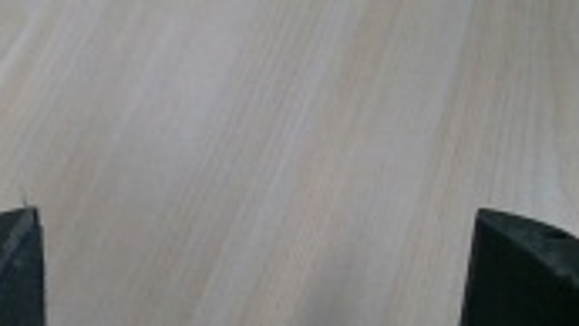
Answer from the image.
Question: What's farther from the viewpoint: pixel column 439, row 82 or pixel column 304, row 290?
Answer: pixel column 439, row 82

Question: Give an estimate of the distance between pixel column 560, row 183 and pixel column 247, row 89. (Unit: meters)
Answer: 0.083 metres

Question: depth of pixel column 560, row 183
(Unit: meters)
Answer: 0.190 metres

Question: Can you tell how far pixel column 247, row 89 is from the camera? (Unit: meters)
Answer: 0.204 metres

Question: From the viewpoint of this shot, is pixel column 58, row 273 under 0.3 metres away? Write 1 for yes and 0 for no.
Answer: 1

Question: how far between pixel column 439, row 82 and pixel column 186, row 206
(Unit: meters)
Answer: 0.076 metres

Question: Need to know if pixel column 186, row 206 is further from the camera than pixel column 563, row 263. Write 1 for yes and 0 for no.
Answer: 1

